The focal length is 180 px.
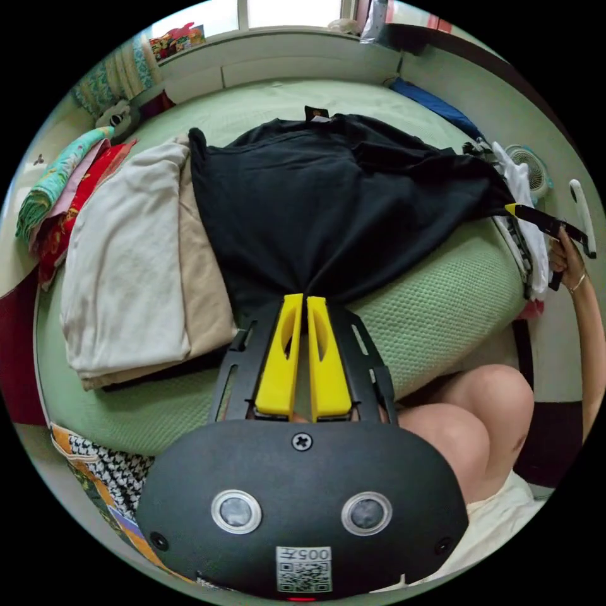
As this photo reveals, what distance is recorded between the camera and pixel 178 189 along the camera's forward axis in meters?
0.157

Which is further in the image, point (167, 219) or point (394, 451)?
point (167, 219)

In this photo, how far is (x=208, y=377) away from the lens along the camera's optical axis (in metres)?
0.192

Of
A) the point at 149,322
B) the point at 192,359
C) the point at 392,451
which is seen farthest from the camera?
the point at 192,359

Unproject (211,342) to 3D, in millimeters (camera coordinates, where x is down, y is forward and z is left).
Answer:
(33, 165, 99)

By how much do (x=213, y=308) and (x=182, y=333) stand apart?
0.142 feet

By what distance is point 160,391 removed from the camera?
0.179m

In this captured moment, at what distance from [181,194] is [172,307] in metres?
0.146

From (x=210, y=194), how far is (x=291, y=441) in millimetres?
262

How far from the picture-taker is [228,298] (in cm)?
17.9

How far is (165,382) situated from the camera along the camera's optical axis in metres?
0.182

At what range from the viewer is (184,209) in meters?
0.166

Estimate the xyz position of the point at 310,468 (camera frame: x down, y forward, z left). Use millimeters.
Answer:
(48, 41, -1)

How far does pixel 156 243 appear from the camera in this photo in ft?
0.497

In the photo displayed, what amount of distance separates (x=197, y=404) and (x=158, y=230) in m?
0.222

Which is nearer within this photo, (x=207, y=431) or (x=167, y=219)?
(x=207, y=431)

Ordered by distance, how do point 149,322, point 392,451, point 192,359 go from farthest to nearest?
point 192,359
point 149,322
point 392,451

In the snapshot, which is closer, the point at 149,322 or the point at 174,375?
the point at 149,322

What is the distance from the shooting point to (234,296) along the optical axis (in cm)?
17.9

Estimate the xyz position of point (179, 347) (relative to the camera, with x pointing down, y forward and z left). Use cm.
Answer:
(3.8, 15.2, 13.1)

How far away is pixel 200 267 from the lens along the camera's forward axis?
171 mm

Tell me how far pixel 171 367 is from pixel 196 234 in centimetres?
16.2

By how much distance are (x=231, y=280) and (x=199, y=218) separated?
91 mm
